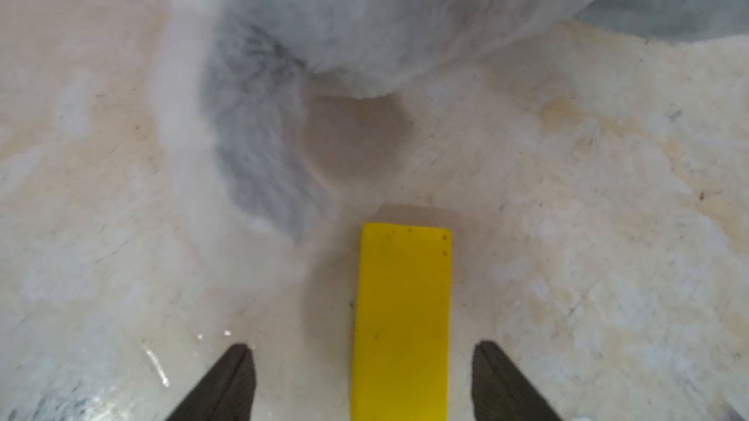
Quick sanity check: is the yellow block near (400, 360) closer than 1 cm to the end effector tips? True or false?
False.
